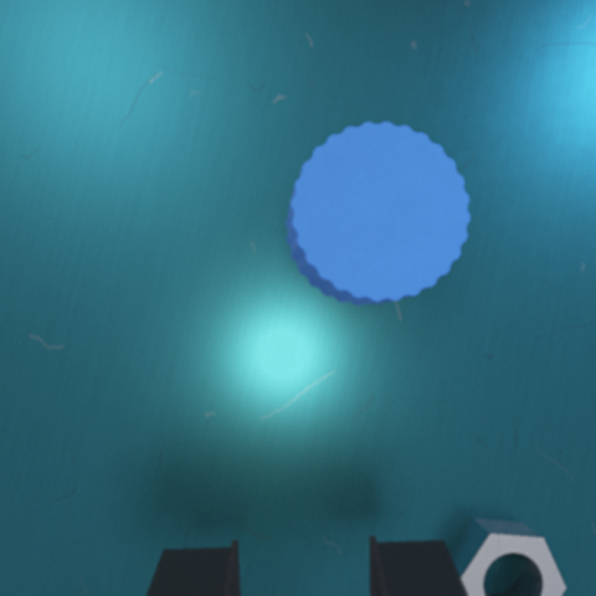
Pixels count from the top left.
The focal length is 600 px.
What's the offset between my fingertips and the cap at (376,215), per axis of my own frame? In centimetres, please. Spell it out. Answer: right one centimetre, then up five centimetres, then forward one centimetre
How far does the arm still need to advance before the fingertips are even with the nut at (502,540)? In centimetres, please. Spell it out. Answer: one centimetre
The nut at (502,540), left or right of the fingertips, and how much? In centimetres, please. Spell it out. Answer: right three centimetres
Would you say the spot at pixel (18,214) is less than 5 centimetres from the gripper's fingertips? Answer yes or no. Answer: no
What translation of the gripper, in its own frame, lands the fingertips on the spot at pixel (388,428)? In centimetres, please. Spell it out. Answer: right two centimetres, then up one centimetre, then forward two centimetres
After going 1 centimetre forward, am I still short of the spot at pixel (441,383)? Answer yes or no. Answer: yes
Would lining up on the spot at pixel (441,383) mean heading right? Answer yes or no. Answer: yes
